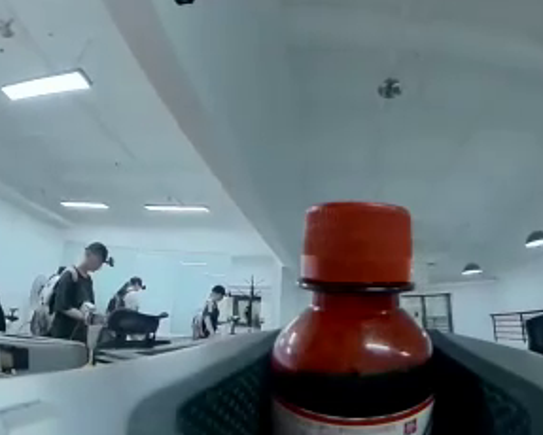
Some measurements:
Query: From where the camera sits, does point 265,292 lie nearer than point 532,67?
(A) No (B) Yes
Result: A
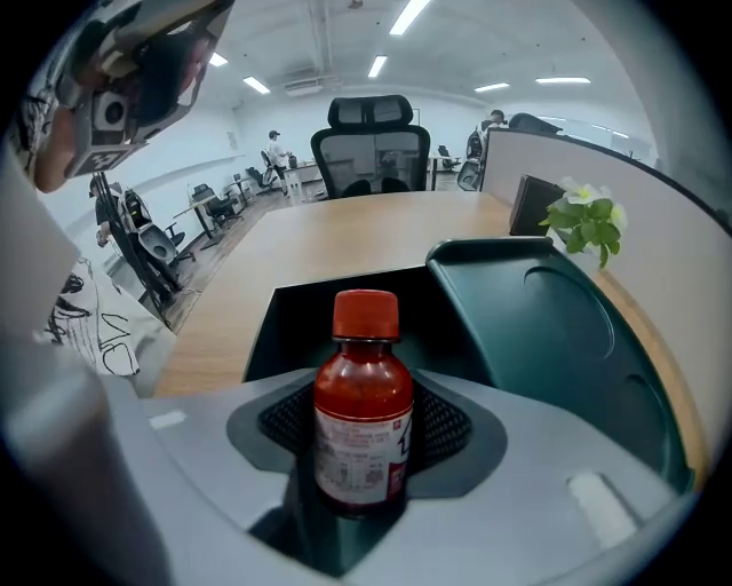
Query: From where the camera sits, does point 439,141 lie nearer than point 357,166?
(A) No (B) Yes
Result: A
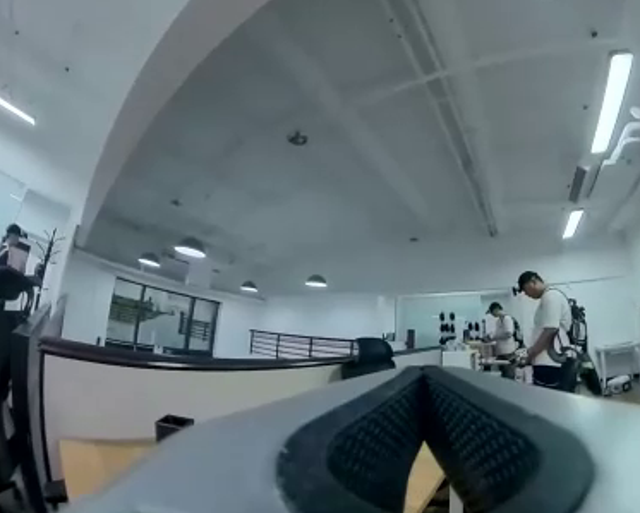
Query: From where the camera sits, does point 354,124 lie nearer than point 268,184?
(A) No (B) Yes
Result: B
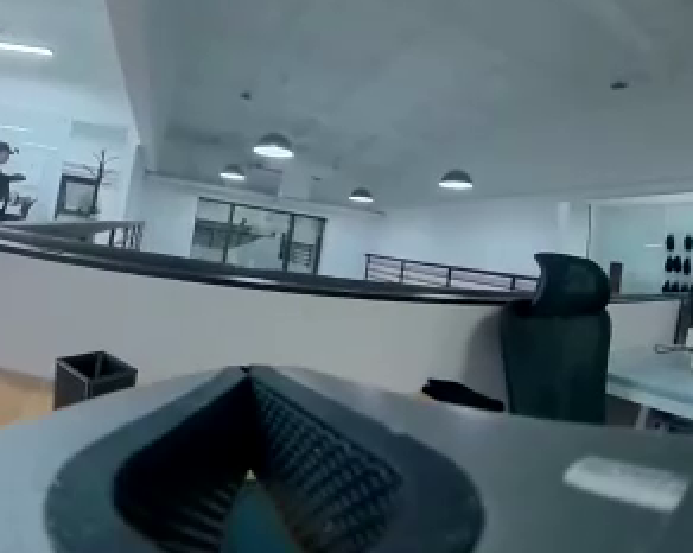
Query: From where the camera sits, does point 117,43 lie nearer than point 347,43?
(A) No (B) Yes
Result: B
